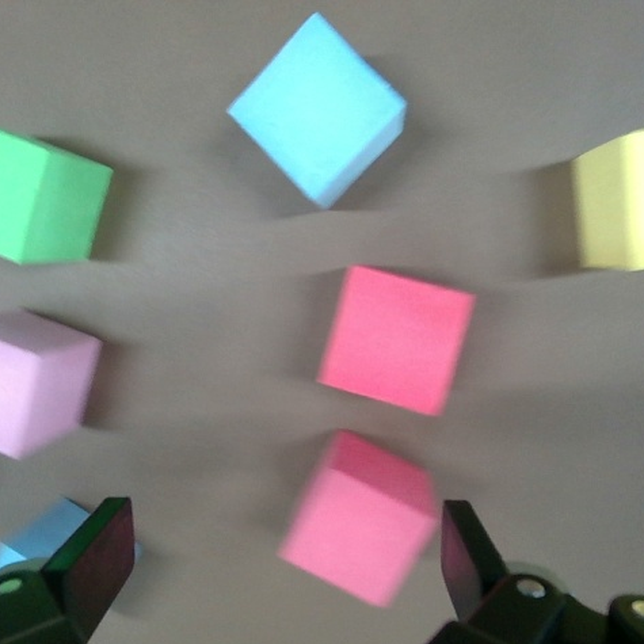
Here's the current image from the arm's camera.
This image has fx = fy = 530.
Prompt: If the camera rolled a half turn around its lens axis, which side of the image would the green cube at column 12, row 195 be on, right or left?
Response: right

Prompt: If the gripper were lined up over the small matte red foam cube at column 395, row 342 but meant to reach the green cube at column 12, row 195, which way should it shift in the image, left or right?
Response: left

